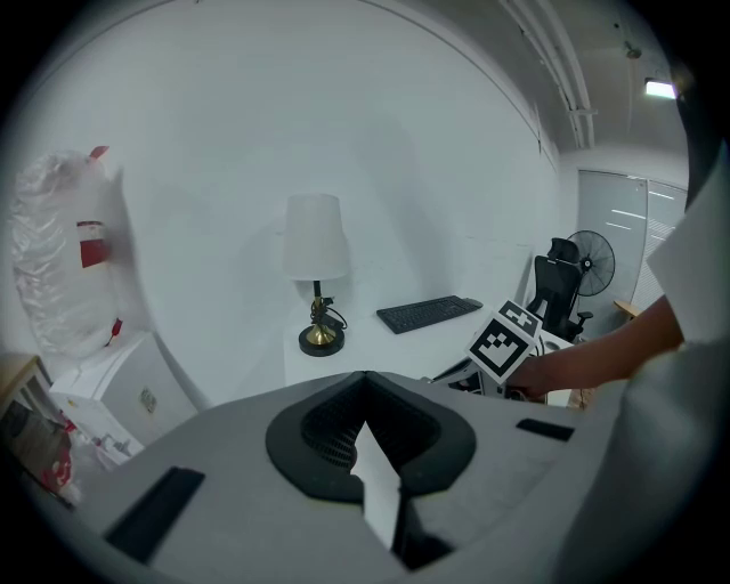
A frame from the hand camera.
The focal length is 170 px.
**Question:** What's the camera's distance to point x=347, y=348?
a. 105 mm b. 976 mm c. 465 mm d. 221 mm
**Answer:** c.

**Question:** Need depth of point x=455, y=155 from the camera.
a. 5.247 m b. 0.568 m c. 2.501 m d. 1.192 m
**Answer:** b.

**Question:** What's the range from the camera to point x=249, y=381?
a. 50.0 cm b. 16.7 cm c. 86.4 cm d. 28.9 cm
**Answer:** a.

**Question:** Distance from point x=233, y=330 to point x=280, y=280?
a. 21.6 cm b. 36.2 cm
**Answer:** a.

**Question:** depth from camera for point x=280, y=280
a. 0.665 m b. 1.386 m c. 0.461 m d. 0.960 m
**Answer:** c.

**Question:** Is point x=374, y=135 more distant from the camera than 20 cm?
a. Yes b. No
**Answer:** a.

